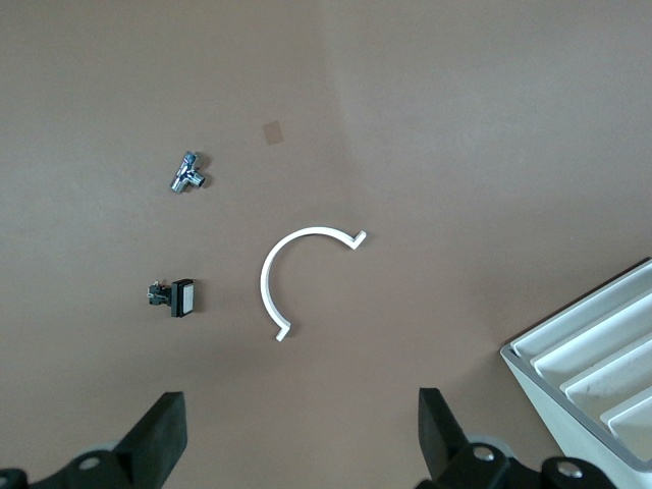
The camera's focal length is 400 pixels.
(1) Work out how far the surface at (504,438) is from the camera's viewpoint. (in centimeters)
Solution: 60.7 cm
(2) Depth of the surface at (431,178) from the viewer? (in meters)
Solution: 0.563 m
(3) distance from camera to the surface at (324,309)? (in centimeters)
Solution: 58.5 cm
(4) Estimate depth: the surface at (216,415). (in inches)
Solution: 23.8 in
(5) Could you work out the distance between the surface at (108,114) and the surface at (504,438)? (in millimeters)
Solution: 761 mm
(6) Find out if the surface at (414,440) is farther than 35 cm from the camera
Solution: yes
